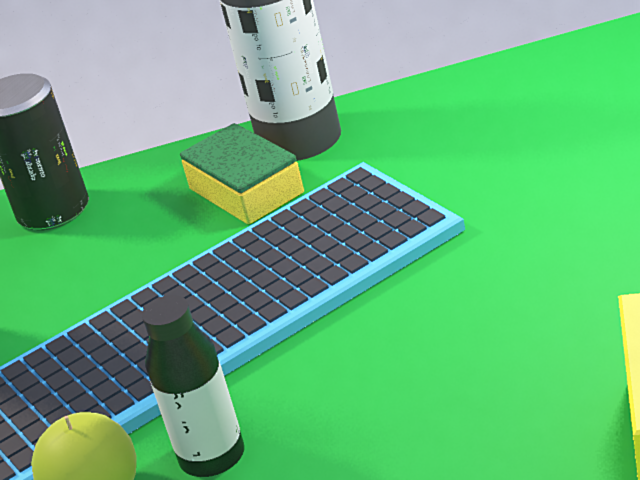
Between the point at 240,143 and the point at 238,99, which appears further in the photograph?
the point at 238,99

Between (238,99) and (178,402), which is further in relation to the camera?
(238,99)

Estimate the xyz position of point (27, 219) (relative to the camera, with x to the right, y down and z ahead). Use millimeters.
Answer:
(-250, -18, 1280)

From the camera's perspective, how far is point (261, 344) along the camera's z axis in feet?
3.56

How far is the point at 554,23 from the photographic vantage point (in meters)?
2.69

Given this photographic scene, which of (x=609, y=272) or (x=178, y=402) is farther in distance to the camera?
(x=609, y=272)

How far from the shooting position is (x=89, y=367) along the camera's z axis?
42.88 inches

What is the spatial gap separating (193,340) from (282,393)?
0.12 m

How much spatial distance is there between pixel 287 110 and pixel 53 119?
19.6 centimetres

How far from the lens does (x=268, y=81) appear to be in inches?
49.41

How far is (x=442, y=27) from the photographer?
108.86 inches

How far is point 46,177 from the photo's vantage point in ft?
4.12

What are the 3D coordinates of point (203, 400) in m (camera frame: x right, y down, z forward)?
(-0.075, 0.103, 0.960)

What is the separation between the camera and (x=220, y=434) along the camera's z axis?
0.98m

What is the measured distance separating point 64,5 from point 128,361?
2.21 m

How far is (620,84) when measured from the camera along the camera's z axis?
4.254 ft

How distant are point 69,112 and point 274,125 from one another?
156.5cm
